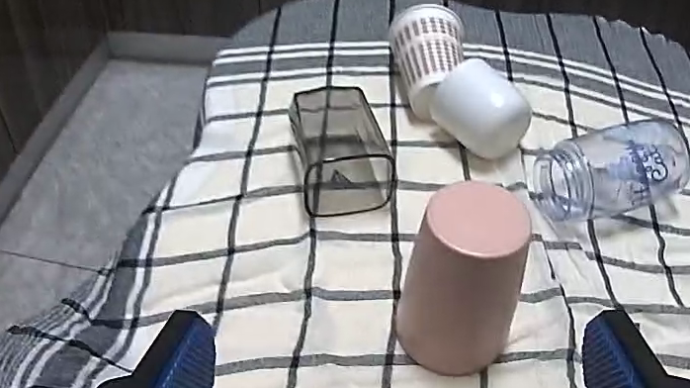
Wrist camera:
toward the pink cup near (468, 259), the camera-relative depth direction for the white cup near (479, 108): closer
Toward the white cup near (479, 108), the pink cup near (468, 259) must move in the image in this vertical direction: up.
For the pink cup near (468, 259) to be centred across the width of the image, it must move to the left.
